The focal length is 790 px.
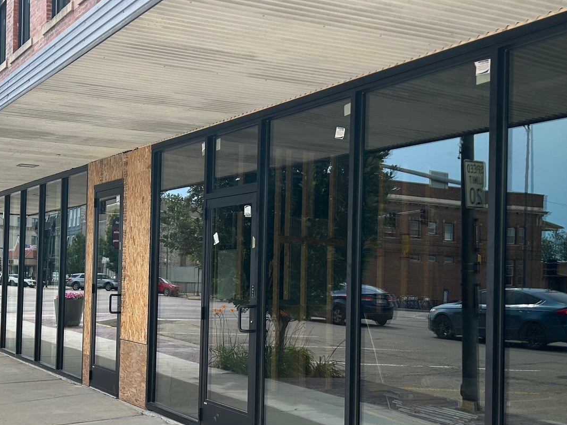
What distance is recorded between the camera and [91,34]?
17.5 feet

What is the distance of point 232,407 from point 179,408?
1.22 metres

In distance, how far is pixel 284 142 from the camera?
7109 mm

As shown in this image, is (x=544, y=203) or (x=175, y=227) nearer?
(x=544, y=203)

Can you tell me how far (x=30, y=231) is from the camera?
43.5 feet

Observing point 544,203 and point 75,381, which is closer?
point 544,203

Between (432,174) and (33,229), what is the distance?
362 inches

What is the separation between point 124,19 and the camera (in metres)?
4.84

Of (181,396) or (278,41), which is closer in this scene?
(278,41)

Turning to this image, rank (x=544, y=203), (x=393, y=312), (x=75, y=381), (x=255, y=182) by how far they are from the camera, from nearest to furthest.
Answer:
(x=544, y=203) → (x=393, y=312) → (x=255, y=182) → (x=75, y=381)

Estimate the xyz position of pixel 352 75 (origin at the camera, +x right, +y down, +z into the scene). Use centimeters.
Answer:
(51, -103, 605)

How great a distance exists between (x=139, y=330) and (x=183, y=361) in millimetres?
1039

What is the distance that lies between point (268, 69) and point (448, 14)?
1.58 m

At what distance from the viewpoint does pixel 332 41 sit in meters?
5.16

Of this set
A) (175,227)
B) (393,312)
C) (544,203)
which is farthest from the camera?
(175,227)

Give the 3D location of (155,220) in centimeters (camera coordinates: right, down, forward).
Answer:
(-148, 9, 902)

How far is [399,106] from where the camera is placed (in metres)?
5.98

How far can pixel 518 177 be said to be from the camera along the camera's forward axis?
16.1 ft

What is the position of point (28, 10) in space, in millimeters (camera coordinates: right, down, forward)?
(-4075, -3231, 12484)

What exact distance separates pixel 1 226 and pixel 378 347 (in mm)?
10990

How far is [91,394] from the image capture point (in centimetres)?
983

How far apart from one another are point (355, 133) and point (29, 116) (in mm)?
3430

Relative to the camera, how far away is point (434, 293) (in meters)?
5.43
